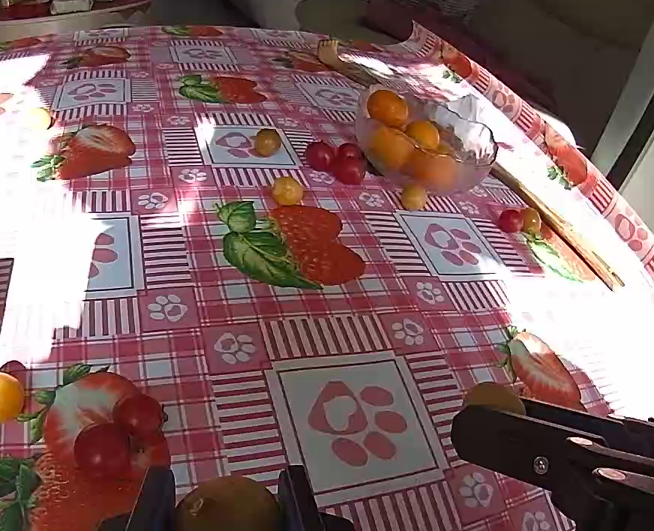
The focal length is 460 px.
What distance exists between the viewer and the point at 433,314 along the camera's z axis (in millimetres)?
268

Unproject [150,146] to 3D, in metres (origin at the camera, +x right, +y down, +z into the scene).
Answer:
(-0.128, -0.095, 0.327)

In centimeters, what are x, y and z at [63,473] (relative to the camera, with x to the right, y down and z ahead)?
(-10.0, 7.8, 14.4)

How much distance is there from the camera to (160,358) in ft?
0.643

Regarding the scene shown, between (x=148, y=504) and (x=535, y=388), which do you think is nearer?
(x=148, y=504)

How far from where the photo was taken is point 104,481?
14.8cm

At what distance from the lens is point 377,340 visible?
0.791ft

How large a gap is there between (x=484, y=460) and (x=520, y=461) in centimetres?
1.5

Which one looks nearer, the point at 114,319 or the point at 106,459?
the point at 106,459

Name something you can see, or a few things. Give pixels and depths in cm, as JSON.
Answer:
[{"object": "long wooden stick", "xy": [559, 222], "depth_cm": 40.4}, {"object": "yellow-brown round fruit", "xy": [226, 529], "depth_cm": 9.0}]

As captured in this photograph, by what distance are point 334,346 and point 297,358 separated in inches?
0.89

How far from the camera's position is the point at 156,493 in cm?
8.8

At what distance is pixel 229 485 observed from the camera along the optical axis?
0.100 meters

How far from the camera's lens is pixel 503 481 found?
198 mm

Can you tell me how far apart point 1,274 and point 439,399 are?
242 millimetres

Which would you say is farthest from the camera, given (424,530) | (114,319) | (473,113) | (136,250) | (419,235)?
(473,113)

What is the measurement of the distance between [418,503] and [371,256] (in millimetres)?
154

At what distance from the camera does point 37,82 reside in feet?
1.290
